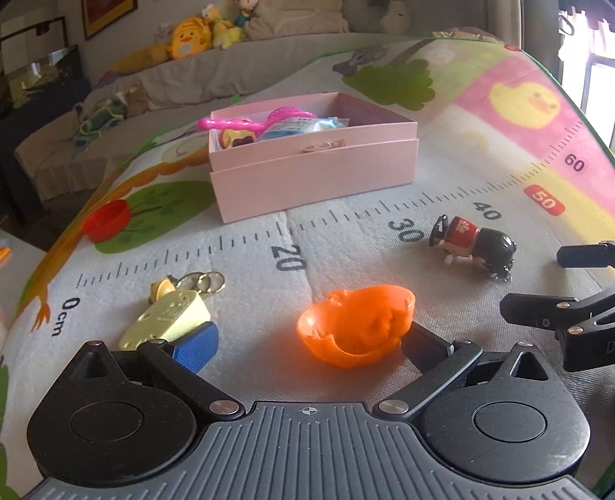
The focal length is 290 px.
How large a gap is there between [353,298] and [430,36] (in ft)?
2.622

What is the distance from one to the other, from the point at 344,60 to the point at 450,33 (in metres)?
0.320

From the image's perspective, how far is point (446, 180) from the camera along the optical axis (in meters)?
0.290

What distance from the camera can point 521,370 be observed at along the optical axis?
0.234 ft

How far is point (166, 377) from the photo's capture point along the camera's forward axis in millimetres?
70

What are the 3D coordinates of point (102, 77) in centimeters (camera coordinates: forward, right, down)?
(134.4, -144.9, -123.7)

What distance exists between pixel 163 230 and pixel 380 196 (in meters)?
0.214

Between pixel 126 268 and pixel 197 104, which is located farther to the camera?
pixel 197 104

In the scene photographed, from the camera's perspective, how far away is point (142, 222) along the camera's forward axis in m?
0.271

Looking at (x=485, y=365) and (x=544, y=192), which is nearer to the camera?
(x=485, y=365)

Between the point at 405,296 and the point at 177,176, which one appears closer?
the point at 405,296

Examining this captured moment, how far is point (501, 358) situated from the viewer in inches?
3.00

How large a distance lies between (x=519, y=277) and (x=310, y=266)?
162mm

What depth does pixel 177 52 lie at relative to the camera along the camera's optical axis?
46.85 inches

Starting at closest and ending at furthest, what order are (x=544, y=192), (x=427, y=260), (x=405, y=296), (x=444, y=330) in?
(x=405, y=296) → (x=444, y=330) → (x=427, y=260) → (x=544, y=192)

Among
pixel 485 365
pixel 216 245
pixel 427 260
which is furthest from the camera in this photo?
pixel 216 245

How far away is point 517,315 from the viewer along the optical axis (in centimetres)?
13.2

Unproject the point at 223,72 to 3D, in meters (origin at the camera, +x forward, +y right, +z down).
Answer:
(1.157, -0.413, -0.876)

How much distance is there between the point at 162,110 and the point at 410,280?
1.583 meters

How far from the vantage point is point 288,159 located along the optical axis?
229 mm

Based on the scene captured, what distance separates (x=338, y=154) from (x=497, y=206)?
0.173 m

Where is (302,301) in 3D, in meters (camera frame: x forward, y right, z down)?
(0.180, -0.004, 0.031)

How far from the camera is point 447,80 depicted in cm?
41.8
